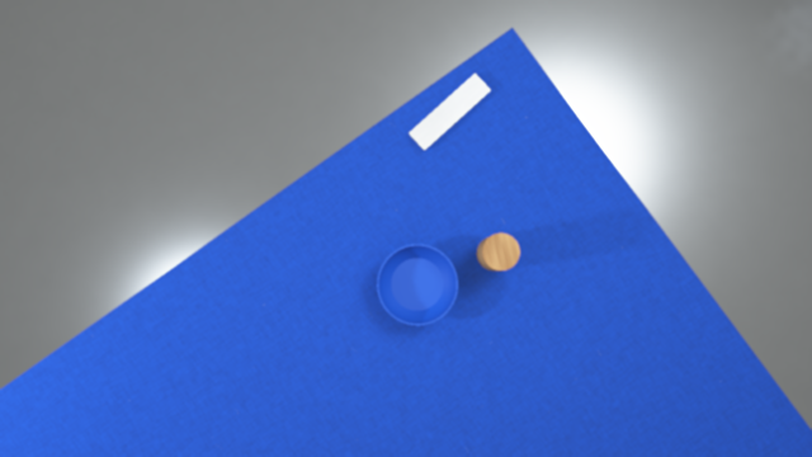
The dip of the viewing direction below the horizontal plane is 86 degrees.
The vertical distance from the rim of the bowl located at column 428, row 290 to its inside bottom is 2.1 cm.
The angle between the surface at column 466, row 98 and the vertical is 89 degrees.
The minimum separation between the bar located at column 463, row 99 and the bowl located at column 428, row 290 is 11.7 cm.
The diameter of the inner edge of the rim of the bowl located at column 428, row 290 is 9.1 cm.
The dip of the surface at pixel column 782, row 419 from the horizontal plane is 0 degrees.
